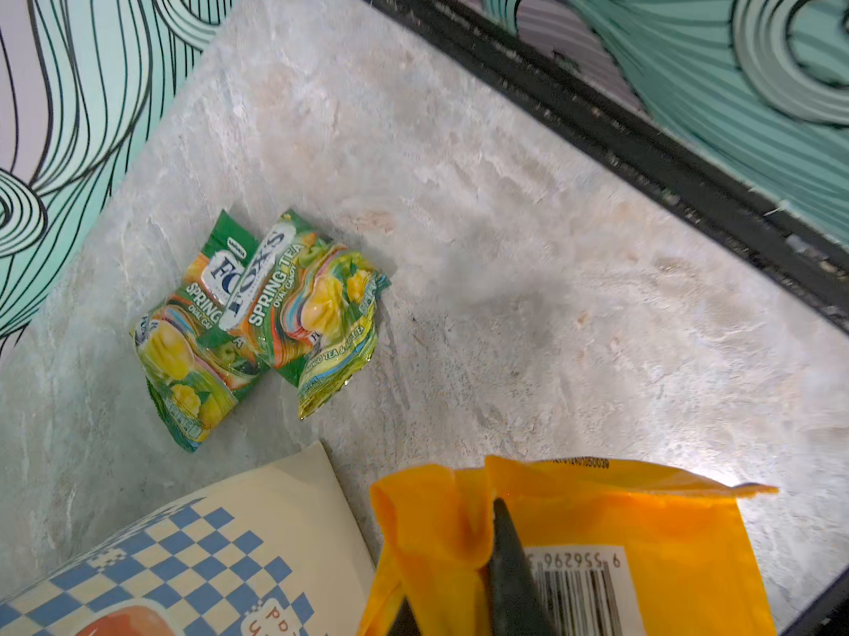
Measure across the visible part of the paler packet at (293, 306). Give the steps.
Actual size: about 12.6 cm
Edges: (246, 270), (366, 362)
Size in the image = sqrt((366 - 246)^2 + (362 - 270)^2) = 151 px
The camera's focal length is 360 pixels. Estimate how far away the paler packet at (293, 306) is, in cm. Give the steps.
Depth = focal length * actual size / size in the image = 360 * 12.6 / 151 = 30.0 cm
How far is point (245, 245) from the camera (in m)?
0.343
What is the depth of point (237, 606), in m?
0.171
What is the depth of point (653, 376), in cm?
25.3
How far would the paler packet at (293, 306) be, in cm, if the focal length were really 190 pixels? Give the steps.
Depth = focal length * actual size / size in the image = 190 * 12.6 / 151 = 15.9 cm
